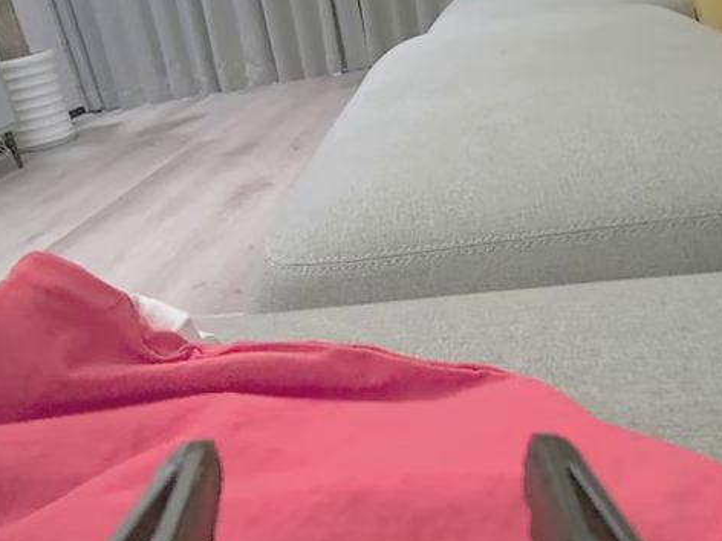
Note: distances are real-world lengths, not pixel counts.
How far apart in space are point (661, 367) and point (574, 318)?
0.059 meters

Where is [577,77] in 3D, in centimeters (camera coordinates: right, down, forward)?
(23.8, -20.9, 87.7)

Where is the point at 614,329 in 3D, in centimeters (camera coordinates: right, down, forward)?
(10.7, 2.5, 32.0)

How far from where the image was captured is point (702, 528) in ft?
0.519

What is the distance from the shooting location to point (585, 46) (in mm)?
1051

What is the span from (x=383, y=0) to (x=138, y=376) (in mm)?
3556

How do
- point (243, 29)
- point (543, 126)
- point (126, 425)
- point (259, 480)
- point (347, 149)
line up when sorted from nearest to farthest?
point (259, 480) → point (126, 425) → point (543, 126) → point (347, 149) → point (243, 29)

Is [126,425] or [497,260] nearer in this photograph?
[126,425]

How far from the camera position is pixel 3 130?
2919mm

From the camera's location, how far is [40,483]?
0.677 feet

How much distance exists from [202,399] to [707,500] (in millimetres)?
146

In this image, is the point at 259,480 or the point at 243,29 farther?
the point at 243,29

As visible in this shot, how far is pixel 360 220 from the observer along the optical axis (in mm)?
619

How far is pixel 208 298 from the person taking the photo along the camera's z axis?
1.456 metres

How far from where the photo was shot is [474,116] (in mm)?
782

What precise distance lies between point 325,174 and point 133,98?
3.483 m

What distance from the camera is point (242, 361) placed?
0.244 metres

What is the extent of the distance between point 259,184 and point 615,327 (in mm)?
1883

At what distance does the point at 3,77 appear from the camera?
313.9 centimetres

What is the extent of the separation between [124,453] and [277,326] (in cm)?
18.1

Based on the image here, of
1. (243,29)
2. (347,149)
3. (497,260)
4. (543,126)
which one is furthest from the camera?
(243,29)

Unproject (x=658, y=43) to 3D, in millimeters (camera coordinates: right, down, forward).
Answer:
(374, -281, 1005)

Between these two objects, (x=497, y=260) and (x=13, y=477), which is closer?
(x=13, y=477)
